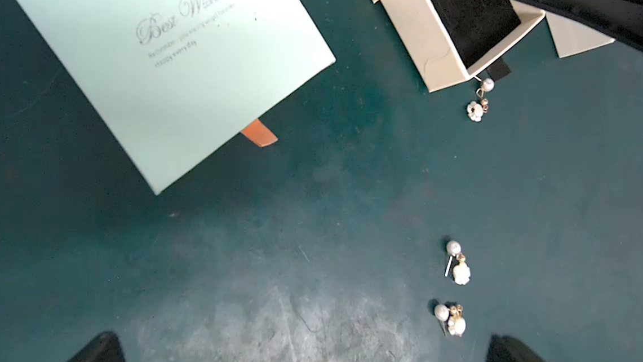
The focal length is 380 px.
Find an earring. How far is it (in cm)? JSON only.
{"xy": [478, 107], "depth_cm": 23.4}
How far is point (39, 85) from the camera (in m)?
0.15
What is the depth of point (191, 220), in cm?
17.2
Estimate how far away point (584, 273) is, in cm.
26.0
